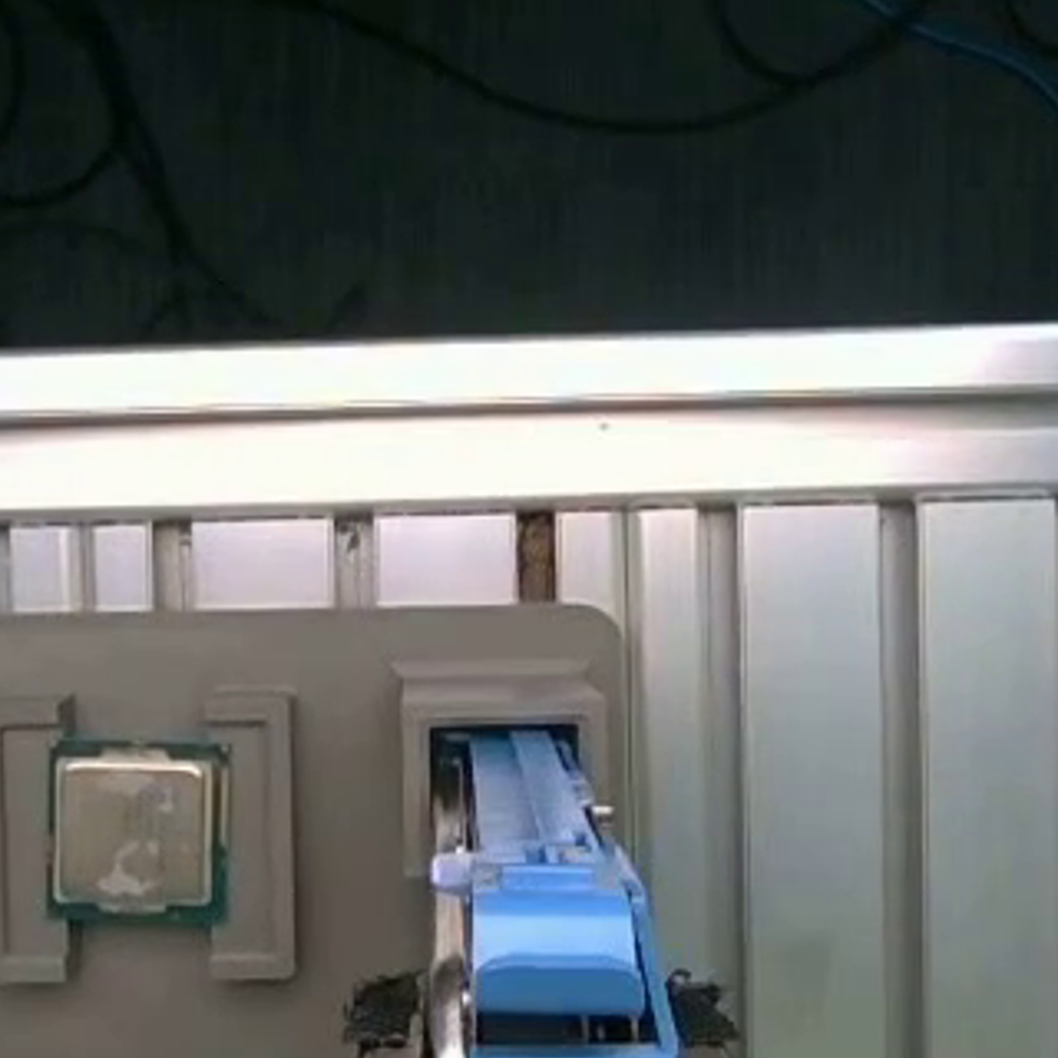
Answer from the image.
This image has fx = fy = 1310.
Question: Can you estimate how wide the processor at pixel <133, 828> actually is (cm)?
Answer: Somewhere near 3.4 cm.

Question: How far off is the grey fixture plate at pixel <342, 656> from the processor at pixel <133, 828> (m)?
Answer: approx 0.055 m

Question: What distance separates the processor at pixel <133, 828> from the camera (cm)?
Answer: Roughly 26.6 cm from the viewpoint.

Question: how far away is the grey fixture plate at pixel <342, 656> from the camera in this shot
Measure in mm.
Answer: Approximately 278 mm.

